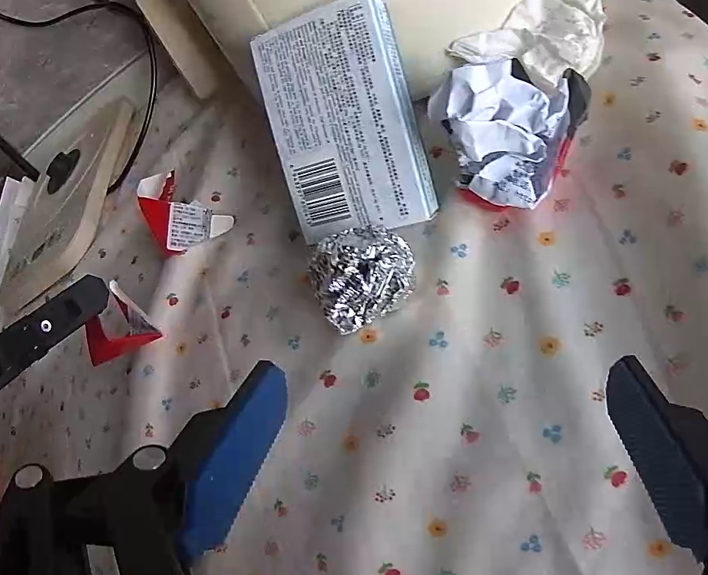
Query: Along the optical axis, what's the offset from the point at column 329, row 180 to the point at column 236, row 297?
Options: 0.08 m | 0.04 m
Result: 0.04 m
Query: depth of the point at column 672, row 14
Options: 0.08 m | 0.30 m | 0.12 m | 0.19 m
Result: 0.19 m
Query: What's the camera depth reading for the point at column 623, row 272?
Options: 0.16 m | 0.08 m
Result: 0.16 m
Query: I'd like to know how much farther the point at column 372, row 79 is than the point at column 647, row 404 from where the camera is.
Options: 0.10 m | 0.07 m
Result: 0.10 m
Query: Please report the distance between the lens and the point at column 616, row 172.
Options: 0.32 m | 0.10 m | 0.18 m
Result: 0.18 m
